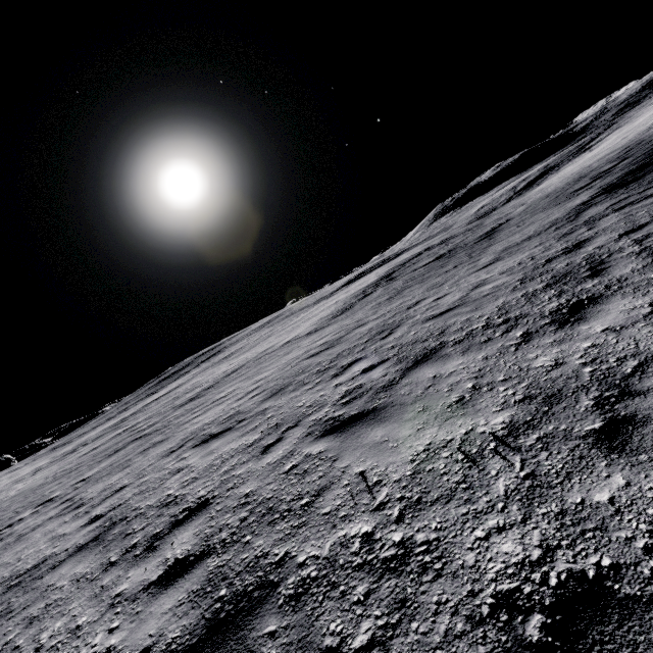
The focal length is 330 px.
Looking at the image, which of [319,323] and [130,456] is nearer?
[130,456]

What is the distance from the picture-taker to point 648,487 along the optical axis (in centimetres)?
182

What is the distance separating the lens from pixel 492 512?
2137mm

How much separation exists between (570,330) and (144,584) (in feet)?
17.8

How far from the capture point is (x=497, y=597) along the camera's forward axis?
168cm

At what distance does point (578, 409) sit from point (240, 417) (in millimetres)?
6589

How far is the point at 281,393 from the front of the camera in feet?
25.9

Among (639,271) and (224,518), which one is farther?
(639,271)

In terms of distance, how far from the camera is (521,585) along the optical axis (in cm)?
168

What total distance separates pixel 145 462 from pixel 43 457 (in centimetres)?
4859

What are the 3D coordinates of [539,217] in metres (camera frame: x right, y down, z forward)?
(8.83, -4.51, 13.55)

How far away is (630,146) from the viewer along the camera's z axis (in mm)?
15938

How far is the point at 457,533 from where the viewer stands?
2.12 m

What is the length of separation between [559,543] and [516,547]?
0.22 metres

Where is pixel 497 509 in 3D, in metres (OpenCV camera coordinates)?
(1.12, 1.20, 2.14)

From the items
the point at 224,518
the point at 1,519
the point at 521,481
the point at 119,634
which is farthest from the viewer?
the point at 1,519

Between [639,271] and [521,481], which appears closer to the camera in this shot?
[521,481]

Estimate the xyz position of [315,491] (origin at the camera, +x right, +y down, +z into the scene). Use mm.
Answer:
(-109, 1671, 3311)

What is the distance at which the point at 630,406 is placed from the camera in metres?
2.41

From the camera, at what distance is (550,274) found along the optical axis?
20.7ft

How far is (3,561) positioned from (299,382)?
6.73 metres

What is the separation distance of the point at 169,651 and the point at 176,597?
532 mm

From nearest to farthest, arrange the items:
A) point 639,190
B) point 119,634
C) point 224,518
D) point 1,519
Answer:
point 119,634
point 224,518
point 639,190
point 1,519
